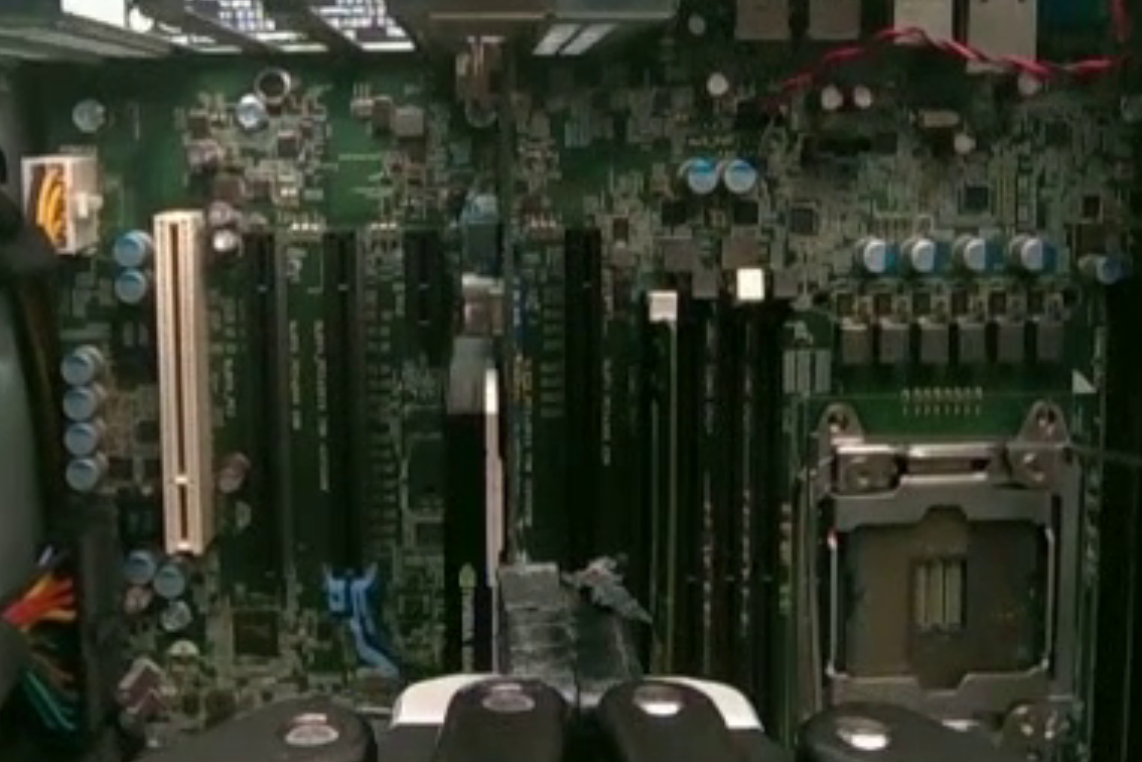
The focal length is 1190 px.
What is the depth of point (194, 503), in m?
0.30
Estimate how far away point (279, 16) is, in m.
0.20
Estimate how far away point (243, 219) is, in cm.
30.5
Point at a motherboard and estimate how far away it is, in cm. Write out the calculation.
Location: (705, 315)
Endpoints: (64, 337), (1103, 361)
Size in pixels = √((1103 - 64)² + (361 - 337)²) = 1039 px
Actual size ≈ 27.3 cm
Distance from the camera = focal length × actual size / size in pixels = 1190 × 27.3 / 1039 = 31.3 cm
